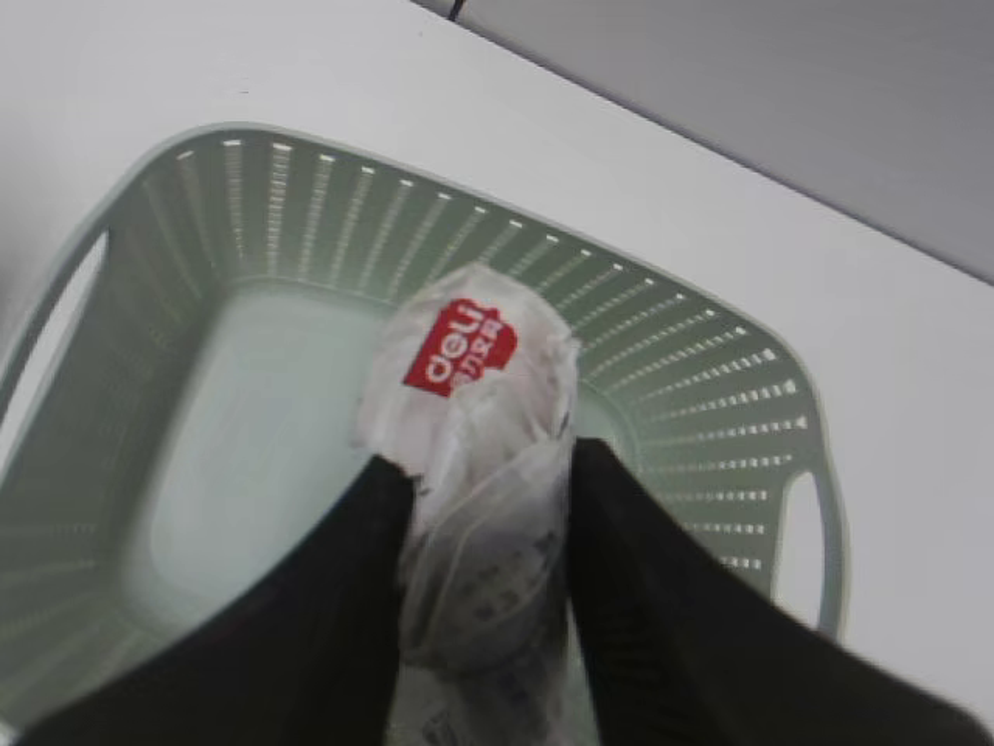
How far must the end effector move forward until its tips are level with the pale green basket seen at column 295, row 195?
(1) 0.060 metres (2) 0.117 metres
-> (2)
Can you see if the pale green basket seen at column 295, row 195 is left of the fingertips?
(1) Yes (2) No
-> (1)
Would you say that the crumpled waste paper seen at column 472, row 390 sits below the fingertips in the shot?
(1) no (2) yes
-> (1)
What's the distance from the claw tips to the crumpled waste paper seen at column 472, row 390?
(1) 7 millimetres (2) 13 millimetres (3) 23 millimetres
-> (3)
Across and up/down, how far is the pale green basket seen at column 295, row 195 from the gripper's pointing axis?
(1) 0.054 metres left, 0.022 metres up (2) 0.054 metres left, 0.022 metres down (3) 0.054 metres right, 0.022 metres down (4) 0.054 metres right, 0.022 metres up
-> (1)
